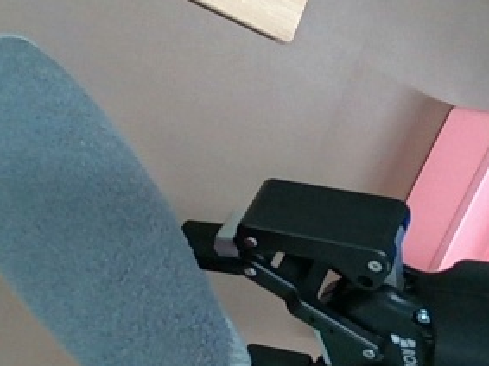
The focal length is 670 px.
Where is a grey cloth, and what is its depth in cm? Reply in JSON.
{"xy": [61, 239], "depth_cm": 17.7}
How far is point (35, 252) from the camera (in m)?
0.175
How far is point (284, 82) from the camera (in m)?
0.701
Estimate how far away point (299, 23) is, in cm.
68.7
